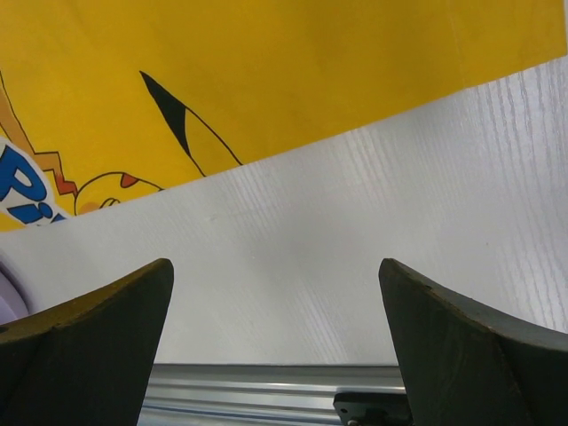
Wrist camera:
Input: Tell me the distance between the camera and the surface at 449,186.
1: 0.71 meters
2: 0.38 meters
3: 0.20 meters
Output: 3
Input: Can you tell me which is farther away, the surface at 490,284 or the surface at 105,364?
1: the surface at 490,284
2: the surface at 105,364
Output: 1
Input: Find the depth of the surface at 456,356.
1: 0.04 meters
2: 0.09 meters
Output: 2
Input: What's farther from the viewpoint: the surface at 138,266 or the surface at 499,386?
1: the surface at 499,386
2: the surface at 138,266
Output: 2
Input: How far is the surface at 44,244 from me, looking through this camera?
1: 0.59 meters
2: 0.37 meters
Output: 2
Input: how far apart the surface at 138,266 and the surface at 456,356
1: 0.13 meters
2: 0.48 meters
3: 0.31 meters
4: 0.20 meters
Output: 3
